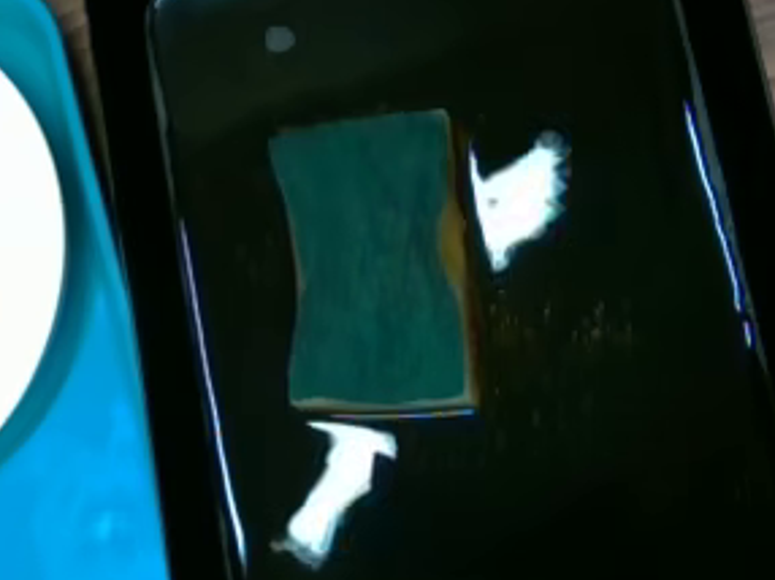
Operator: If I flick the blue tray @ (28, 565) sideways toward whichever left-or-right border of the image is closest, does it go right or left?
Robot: left
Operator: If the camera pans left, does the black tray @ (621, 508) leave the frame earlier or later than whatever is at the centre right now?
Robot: earlier
